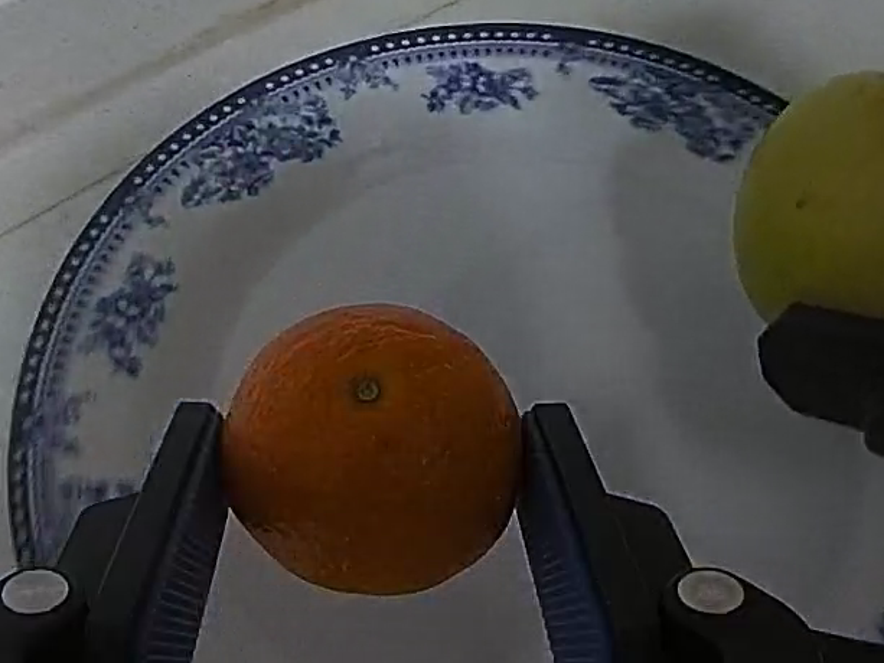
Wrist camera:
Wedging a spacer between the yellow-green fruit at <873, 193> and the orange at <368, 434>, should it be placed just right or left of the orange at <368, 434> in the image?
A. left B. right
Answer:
B.
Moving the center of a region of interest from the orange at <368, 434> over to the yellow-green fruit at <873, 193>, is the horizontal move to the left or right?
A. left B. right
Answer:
B.
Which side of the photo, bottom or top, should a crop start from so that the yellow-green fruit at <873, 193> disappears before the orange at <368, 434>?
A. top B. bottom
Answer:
A.
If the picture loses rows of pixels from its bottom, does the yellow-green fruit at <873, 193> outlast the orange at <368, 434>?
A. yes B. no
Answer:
A.
